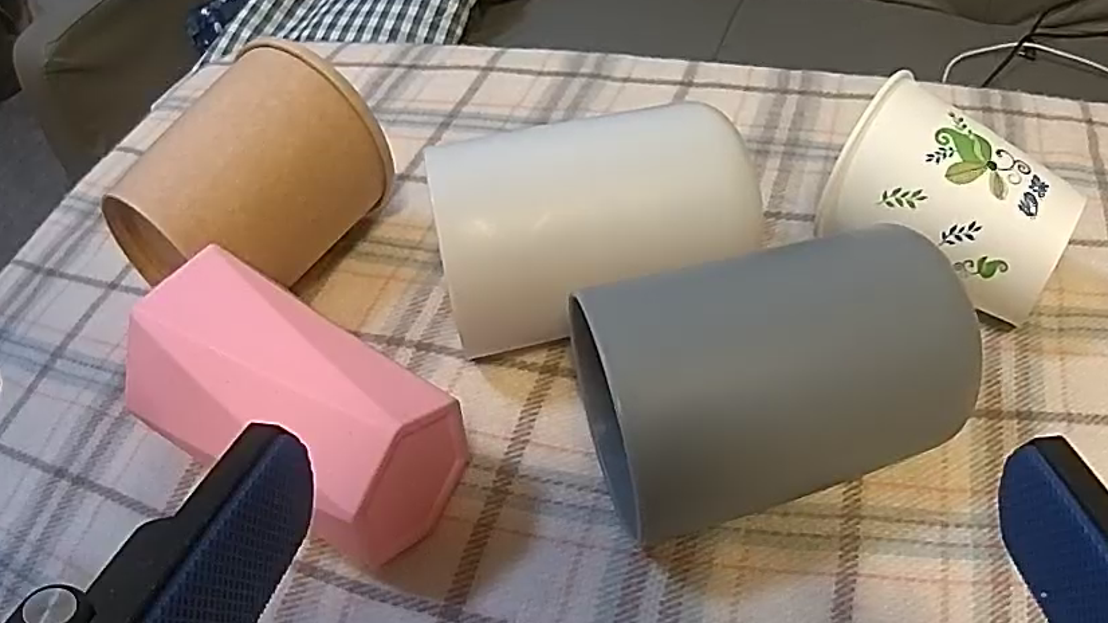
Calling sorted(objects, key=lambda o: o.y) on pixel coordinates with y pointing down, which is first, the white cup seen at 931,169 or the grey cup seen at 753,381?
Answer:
The white cup.
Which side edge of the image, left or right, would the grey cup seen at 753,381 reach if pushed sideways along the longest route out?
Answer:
Left.
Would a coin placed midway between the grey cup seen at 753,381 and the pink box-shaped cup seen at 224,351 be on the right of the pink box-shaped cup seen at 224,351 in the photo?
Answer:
Yes.
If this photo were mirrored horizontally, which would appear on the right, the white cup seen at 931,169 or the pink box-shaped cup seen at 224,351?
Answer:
The pink box-shaped cup.
